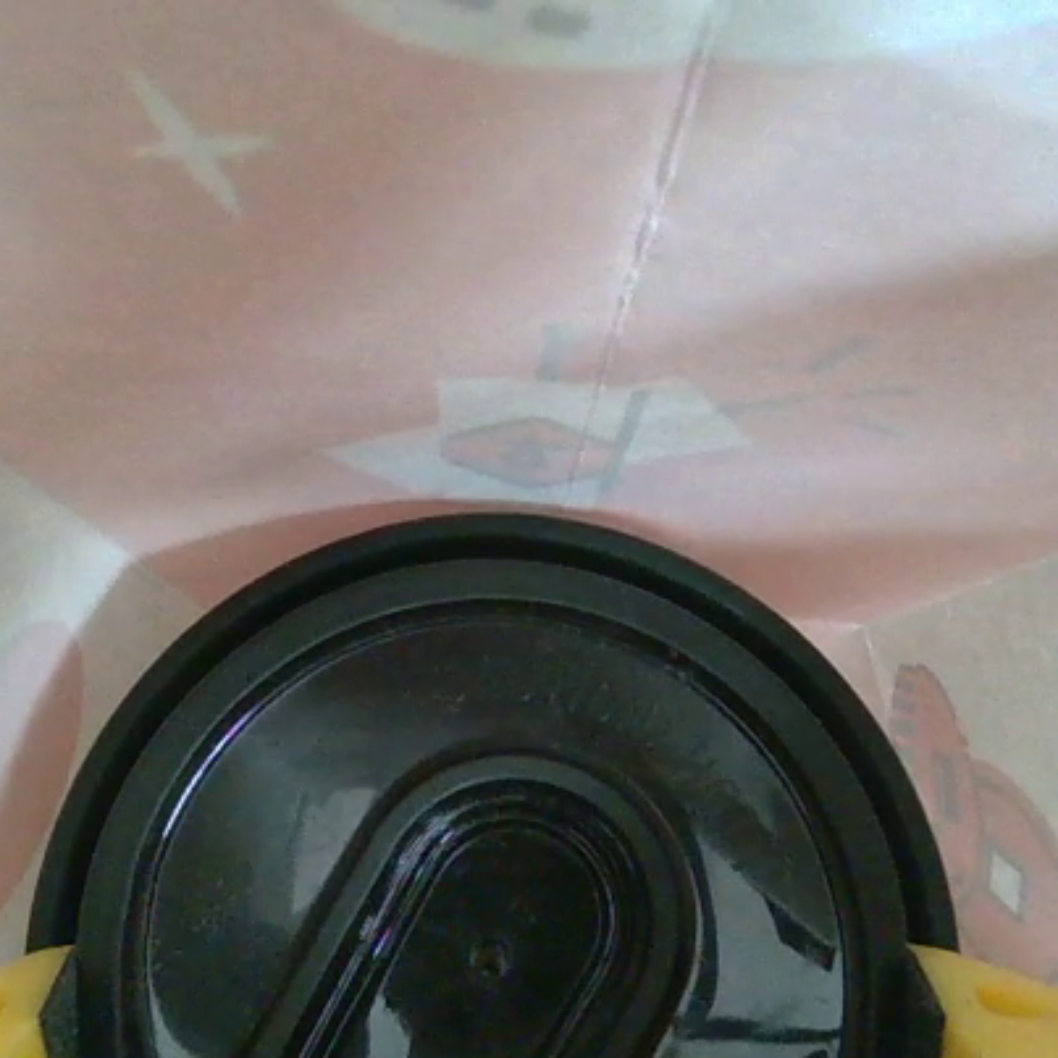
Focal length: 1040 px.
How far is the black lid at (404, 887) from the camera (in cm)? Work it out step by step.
Actual span ≈ 8.1 cm
Edges: (37, 890), (943, 884)
Apparent span = √((943 − 37)² + (890 − 884)²) = 906 px
Depth = focal length × actual span / apparent span = 1040 × 8.1 / 906 = 9.3 cm
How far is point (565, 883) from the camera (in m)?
0.09
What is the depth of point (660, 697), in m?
0.09
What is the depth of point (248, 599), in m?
0.10
